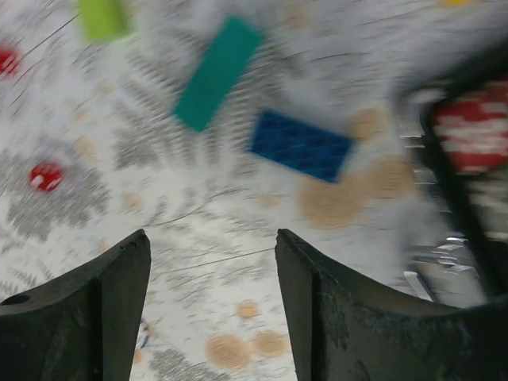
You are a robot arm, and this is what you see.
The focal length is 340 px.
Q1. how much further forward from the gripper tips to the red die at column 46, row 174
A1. Roughly 10.4 cm.

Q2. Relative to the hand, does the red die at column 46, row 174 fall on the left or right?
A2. Left.

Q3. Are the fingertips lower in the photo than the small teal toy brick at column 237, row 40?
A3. Yes.

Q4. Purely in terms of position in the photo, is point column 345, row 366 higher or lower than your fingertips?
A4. Lower.

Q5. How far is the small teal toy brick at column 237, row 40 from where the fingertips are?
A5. Roughly 12.7 cm.

